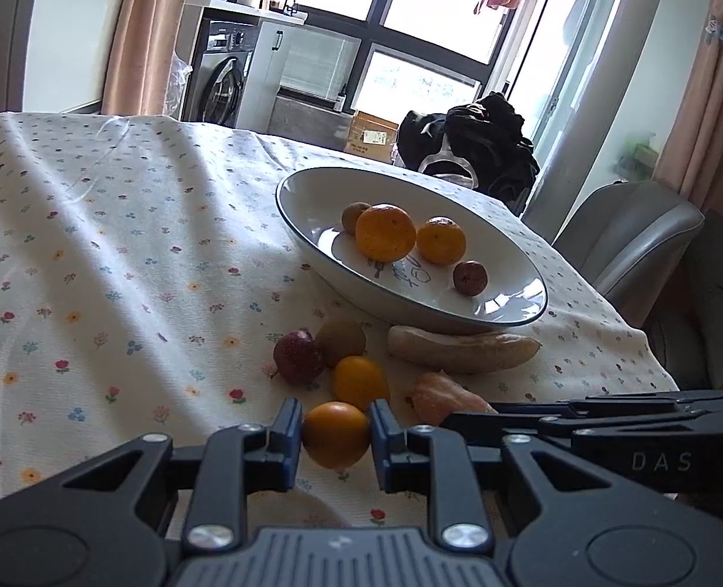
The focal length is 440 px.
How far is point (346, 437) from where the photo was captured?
0.433 feet

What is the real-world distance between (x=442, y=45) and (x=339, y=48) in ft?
2.226

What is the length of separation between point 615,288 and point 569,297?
0.629m

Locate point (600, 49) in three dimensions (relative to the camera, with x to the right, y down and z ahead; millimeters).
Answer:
(770, -776, 1067)

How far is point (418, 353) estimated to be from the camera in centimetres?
21.8

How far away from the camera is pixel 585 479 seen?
0.075 m

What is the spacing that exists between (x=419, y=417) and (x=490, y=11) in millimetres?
2700

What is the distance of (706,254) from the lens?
1.125 meters

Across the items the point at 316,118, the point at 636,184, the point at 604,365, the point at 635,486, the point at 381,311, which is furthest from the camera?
the point at 316,118

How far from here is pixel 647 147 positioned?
1167 millimetres

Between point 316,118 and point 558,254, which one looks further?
point 316,118

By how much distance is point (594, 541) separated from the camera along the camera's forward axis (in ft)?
0.171

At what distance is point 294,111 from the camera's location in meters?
2.690

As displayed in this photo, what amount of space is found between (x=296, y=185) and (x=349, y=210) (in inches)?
1.79

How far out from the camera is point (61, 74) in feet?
2.466

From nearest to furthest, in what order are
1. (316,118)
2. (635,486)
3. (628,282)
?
(635,486), (628,282), (316,118)

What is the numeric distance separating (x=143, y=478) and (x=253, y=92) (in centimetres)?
247.8

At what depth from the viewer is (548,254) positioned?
0.503 meters

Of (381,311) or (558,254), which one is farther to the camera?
(558,254)

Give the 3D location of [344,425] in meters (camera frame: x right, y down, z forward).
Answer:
(-0.005, 0.042, 0.133)

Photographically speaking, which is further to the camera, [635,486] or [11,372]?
[11,372]

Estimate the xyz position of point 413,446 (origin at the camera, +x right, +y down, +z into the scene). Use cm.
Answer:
(1.4, 3.9, 10.6)

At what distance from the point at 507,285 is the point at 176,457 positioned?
11.44 inches
